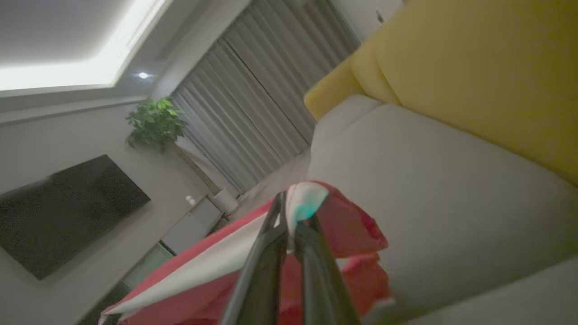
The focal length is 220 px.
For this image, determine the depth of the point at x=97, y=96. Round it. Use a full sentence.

Judging by eye, the point at x=97, y=96 is 2.8 m from the camera.

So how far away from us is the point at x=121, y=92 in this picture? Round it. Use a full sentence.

The distance from the camera to the point at x=121, y=92 is 3.2 m.

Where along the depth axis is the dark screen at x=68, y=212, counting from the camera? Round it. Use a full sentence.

The estimated depth of the dark screen at x=68, y=212 from the camera is 1.9 m.

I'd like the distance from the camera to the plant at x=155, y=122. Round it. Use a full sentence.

In this image, the depth of the plant at x=155, y=122 is roughly 3.0 m.

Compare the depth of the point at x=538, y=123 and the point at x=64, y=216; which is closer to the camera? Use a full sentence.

The point at x=538, y=123 and the point at x=64, y=216 differ in depth, and the closer of them is the point at x=538, y=123.

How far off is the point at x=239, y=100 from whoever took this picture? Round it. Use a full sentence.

Along the camera's viewing axis, the point at x=239, y=100 is 3.5 m out.

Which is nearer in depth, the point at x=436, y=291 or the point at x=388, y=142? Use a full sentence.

Comparing how far the point at x=436, y=291 and the point at x=388, y=142 are from the camera, the nearer is the point at x=436, y=291.

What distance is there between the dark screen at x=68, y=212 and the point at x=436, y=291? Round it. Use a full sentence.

The segment joining the dark screen at x=68, y=212 and the point at x=436, y=291 has a length of 2.7 m.

